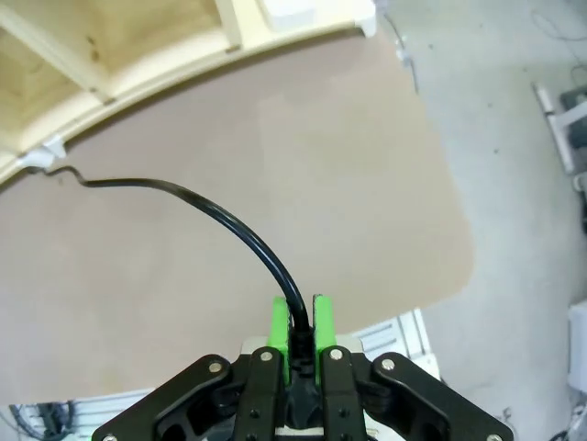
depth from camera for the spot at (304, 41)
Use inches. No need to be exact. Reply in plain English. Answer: It's about 18 inches away.
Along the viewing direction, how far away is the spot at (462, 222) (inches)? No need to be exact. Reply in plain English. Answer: Maybe 17 inches.
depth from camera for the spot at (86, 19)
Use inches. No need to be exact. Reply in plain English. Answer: 13 inches or so.
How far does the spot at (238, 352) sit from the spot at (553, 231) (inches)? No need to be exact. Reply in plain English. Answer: It's about 64 inches.
